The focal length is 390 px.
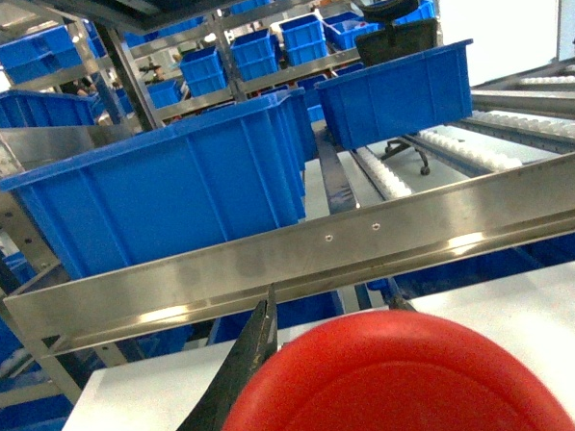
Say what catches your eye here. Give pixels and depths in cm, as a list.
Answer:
- steel rail (366,243): 46.4 cm

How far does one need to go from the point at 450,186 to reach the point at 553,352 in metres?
0.214

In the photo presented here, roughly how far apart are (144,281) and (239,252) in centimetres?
12.7

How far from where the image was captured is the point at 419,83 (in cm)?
89.5

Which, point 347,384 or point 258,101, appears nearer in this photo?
point 347,384

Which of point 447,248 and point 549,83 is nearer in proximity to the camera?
point 447,248

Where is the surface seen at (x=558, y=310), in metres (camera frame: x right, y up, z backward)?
(0.327, -0.115, -0.453)

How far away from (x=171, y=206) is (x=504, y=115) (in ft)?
2.334

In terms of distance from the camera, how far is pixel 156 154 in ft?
1.421

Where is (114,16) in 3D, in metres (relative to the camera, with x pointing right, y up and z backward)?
(-0.422, 0.485, -0.969)

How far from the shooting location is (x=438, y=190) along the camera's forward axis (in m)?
0.438

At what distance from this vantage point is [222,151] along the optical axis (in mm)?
432

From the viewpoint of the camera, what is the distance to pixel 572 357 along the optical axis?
398 mm

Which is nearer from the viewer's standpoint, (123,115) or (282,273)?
(282,273)

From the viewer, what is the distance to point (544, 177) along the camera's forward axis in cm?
43.2

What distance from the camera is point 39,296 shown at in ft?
1.642

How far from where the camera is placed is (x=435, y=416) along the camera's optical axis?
0.185ft

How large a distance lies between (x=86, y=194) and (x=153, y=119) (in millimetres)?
705
